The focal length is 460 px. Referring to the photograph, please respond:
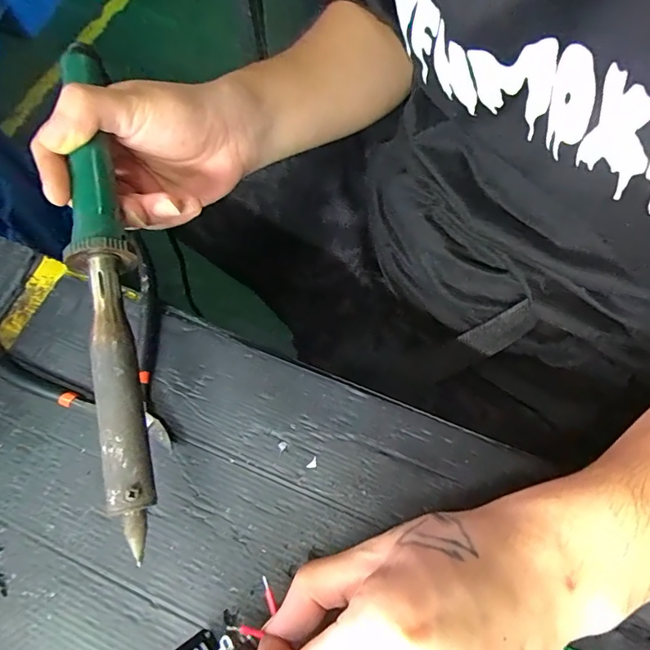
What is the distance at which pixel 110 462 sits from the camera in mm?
198

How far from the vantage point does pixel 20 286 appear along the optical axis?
314mm

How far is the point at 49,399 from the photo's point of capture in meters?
0.282

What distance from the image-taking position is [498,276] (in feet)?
1.121

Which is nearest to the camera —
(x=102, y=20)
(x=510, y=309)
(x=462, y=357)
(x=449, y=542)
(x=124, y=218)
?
(x=449, y=542)

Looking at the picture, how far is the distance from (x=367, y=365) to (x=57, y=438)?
25.0 cm

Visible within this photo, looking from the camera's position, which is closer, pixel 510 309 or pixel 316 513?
pixel 316 513

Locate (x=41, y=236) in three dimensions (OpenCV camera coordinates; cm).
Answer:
(-42.7, -13.3, 68.7)

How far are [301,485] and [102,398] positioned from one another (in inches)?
4.67

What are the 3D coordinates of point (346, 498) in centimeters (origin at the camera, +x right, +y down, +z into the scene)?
(1.2, 9.8, 25.7)

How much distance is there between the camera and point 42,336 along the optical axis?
29.8cm

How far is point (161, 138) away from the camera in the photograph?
9.98 inches

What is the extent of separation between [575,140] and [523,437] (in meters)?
0.237

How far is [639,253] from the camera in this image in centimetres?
24.6

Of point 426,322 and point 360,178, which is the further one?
point 360,178

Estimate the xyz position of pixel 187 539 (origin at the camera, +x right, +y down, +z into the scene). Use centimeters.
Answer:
(-7.6, 11.9, 25.2)

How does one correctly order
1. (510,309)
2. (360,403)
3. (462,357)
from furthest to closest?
(462,357) > (510,309) > (360,403)

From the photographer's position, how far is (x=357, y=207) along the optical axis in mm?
451

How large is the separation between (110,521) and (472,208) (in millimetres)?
306

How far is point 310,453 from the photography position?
26.6 cm

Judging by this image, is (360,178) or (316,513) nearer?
(316,513)

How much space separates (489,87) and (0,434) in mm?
349

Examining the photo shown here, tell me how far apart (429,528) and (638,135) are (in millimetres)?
186
